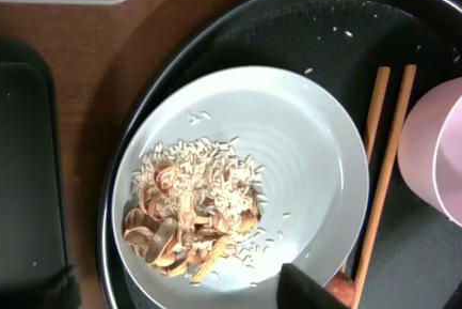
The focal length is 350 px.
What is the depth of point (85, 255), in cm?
24.4
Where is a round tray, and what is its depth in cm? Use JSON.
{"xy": [340, 24], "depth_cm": 24.7}
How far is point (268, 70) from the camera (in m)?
0.223
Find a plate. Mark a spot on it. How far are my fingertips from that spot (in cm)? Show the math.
Where the fingertips would meet: pixel (178, 283), depth ≈ 9.5 cm
Plate: pixel (261, 105), depth ≈ 24.2 cm
Forward = object depth − fingertip depth = 24.2 − 9.5 = 14.7 cm
Right of the fingertips ≈ 5.7 cm
Down from the fingertips ≈ -7.2 cm
Total distance = √(forward² + right² + down²) = √(14.7² + 5.7² + (-7.2)²) = 17.3 cm
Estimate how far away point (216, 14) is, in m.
0.232
